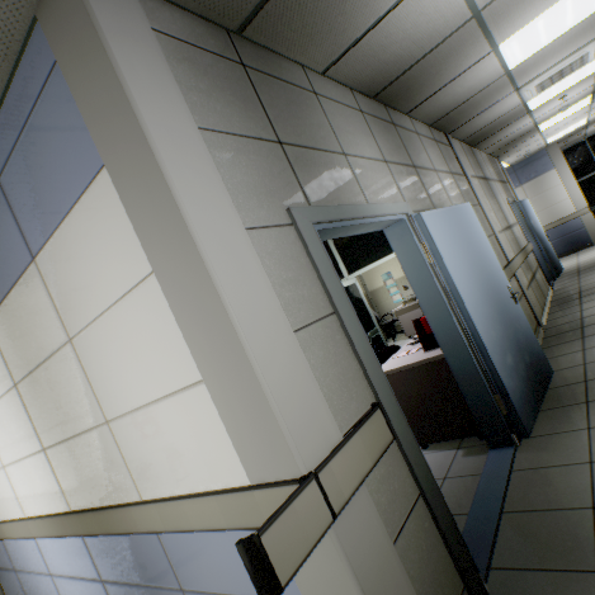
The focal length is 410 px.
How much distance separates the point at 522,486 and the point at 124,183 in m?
3.06

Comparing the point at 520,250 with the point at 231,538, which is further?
the point at 520,250

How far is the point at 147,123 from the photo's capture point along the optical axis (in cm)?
151

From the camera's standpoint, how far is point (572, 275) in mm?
9616

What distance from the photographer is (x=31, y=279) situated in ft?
7.45

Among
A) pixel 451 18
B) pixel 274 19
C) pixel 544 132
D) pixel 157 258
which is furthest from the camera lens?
pixel 544 132

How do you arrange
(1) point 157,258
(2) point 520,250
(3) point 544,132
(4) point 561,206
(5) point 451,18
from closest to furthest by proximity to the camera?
(1) point 157,258 < (5) point 451,18 < (2) point 520,250 < (3) point 544,132 < (4) point 561,206

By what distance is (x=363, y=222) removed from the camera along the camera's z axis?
275 centimetres

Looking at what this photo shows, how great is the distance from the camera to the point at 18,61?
1.87 meters

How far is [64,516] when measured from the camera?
103 inches

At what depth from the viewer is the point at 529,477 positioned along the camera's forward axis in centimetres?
287

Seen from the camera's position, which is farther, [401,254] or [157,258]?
[401,254]

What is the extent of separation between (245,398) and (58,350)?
1431mm

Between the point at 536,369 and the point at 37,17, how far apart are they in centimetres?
456

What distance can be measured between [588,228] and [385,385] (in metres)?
13.9

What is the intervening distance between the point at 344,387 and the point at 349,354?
0.65 ft

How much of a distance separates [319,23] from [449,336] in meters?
2.45

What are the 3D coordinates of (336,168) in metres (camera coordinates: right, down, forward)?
(0.25, -0.85, 2.78)

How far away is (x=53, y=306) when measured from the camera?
2.19 metres

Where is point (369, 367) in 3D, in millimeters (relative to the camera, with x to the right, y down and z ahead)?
(353, 353, 2034)

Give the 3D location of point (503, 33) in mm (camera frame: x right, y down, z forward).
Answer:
(1899, -2448, 4093)

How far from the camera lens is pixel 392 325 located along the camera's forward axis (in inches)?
474
